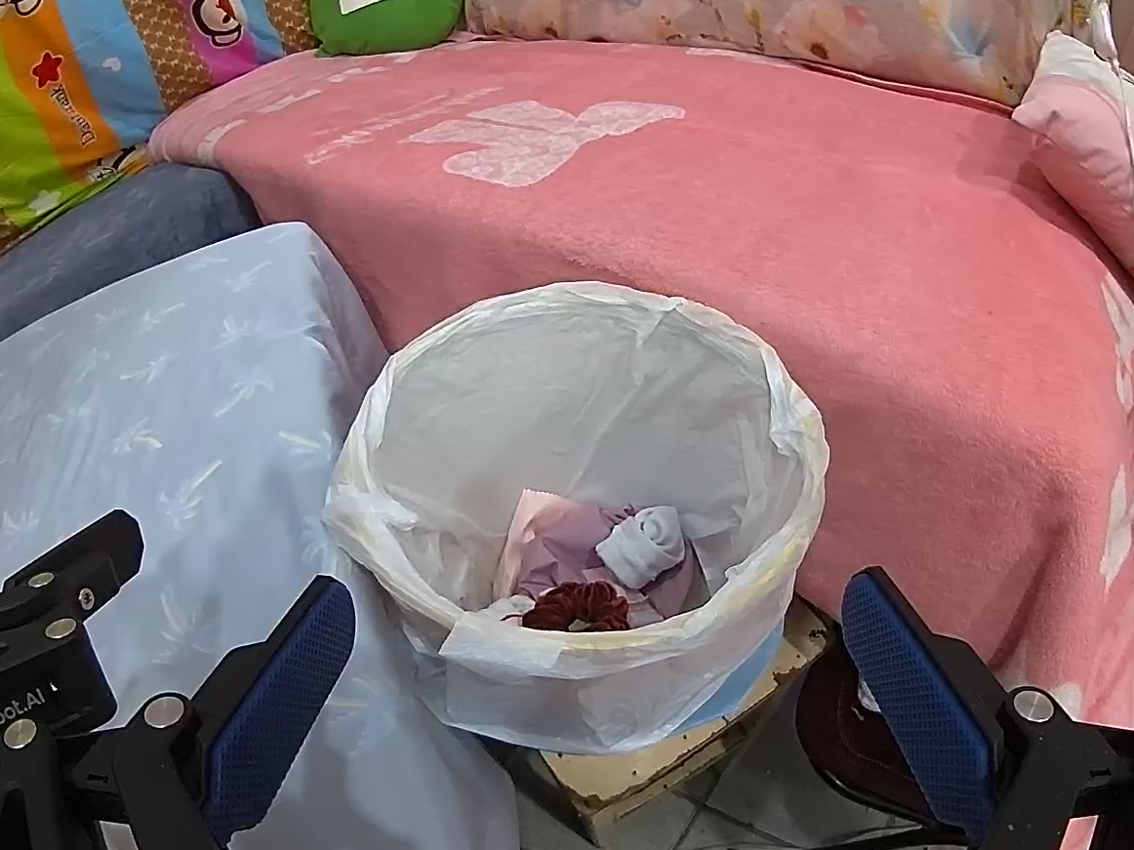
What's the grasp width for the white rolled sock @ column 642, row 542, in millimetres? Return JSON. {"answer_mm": 65}
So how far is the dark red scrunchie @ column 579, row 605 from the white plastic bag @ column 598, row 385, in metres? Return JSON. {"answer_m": 0.153}
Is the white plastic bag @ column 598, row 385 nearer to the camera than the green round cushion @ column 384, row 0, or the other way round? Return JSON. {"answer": "white plastic bag"}
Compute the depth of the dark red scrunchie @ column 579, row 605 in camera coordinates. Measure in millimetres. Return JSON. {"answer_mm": 400}
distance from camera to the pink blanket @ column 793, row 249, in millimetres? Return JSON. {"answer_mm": 387}
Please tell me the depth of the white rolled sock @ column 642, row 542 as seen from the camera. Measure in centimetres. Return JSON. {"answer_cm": 43.8}
